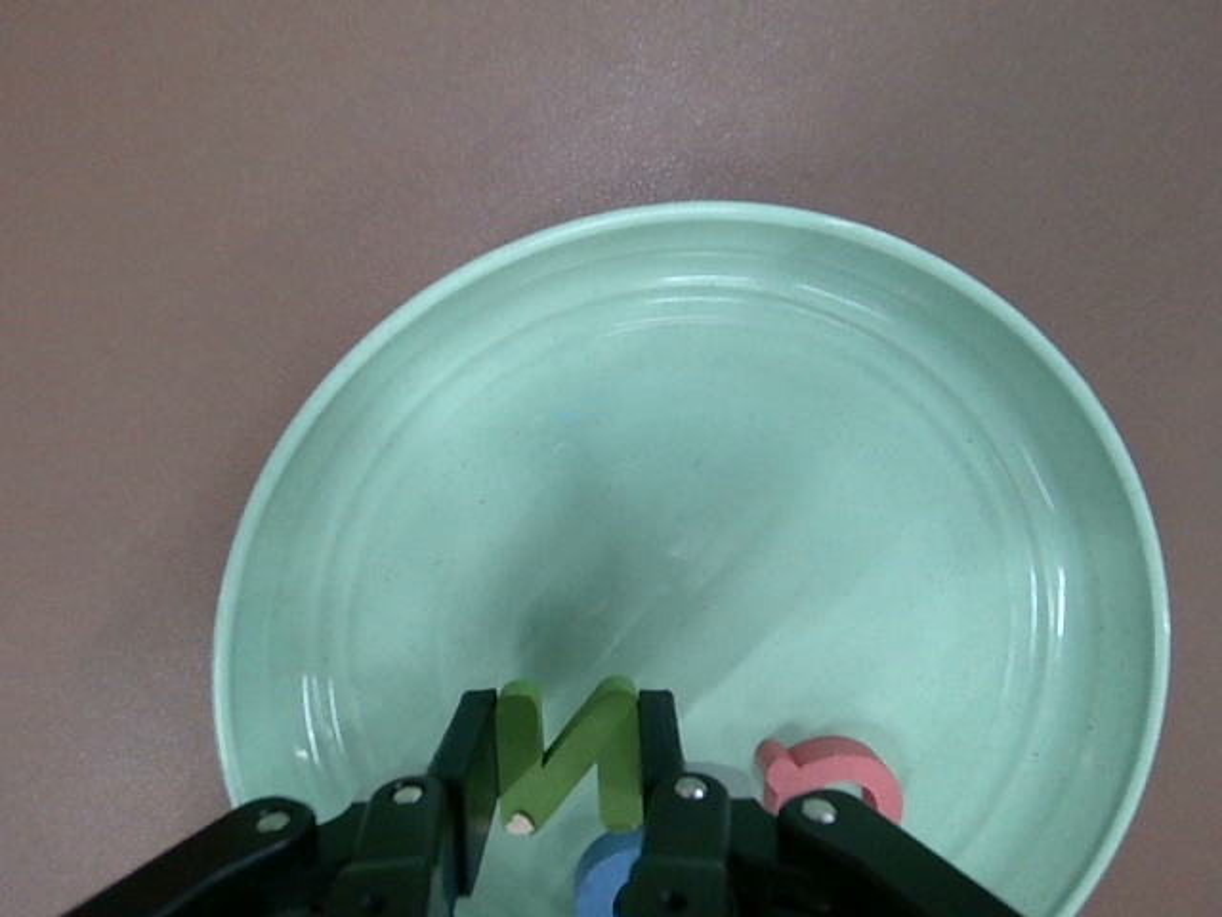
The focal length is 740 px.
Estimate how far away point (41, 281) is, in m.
0.158
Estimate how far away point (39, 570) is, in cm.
16.7
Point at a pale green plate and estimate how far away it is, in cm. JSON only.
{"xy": [739, 457], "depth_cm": 16.9}
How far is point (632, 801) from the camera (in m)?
0.145
